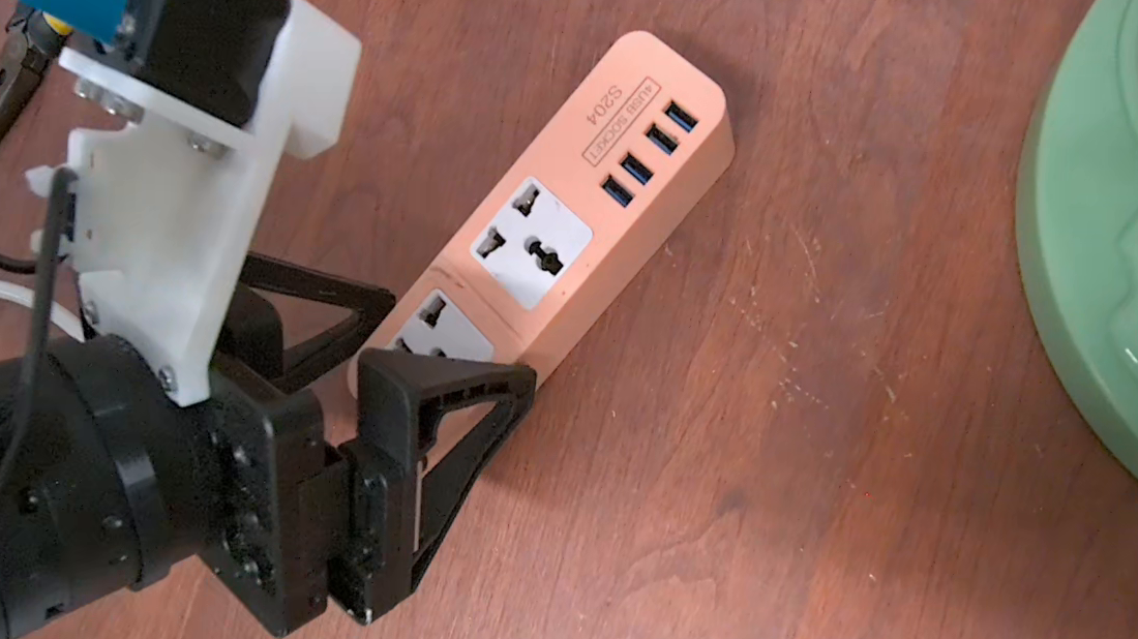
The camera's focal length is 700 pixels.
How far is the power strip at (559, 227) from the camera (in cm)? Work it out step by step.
Physical size ≈ 5.5 cm
Endpoints: (501, 179), (626, 284)
Size in the image = √((626 - 501)² + (284 - 179)²) = 163 px
Distance = focal length · physical size / size in the image = 700 · 5.5 / 163 = 23.6 cm
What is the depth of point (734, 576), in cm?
23.6
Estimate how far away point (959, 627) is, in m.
0.217
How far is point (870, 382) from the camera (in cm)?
23.5
